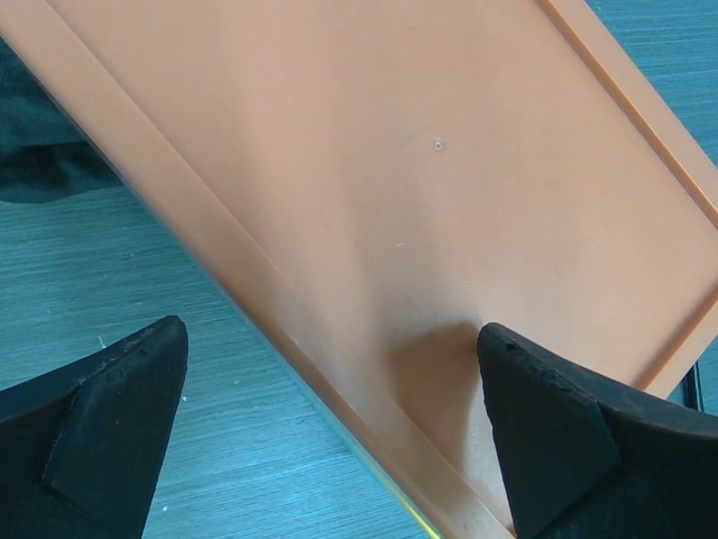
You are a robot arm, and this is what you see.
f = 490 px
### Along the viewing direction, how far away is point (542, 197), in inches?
That's 6.4 in.

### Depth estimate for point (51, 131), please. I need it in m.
0.264 m, roughly.

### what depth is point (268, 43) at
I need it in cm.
Point (268, 43) sits about 14.3 cm away.

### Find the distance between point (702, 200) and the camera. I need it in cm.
Roughly 17.7 cm from the viewpoint.

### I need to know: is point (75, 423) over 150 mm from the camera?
nope

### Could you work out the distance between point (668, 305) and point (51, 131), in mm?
Straight line: 310 mm.

